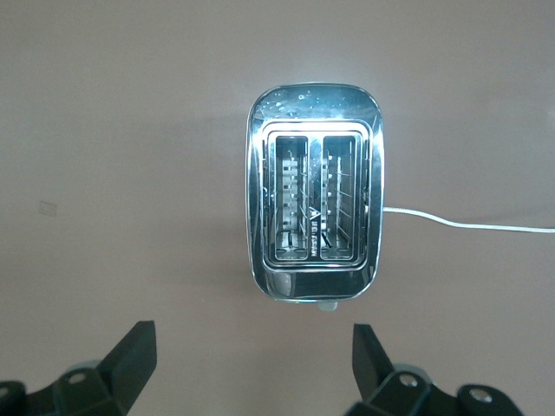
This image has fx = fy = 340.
**Say whether point (482, 331) sits closer to the lens than point (328, 199) does.
A. No
B. Yes**
A

**How far off is point (192, 215) from whoever took this picture?
A. 33 cm
B. 56 cm**
B

**Checking: how far is point (397, 42) from my camera right now?
A. 53 cm
B. 83 cm**
A

**Could you work out the distance between point (228, 331) and point (482, 331)?
A. 45 cm
B. 96 cm**
A

**Please report the distance between the lens and point (409, 18).
A. 52 cm
B. 89 cm
C. 31 cm**
A

**How far does point (228, 331) lie from the point of view of this shot?
A. 59 cm
B. 105 cm**
A

